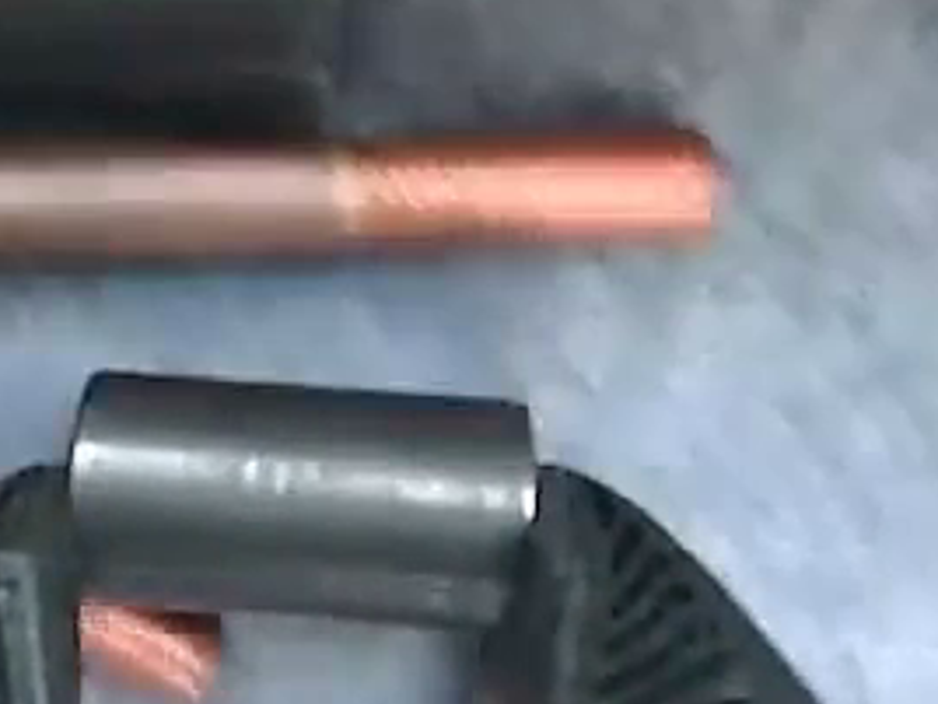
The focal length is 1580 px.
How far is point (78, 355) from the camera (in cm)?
13.7
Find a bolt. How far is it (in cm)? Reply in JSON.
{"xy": [232, 197], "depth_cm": 12.0}
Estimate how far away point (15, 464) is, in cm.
13.9
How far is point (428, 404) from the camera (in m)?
0.118
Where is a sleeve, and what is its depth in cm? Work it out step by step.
Position in the image: (295, 485)
Opposite edges: (69, 484), (533, 519)
Size in the image = √((533 - 69)² + (519 - 484)²) = 465 px
True size ≈ 3.3 cm
Distance = focal length × true size / size in the image = 1580 × 3.3 / 465 = 11.2 cm
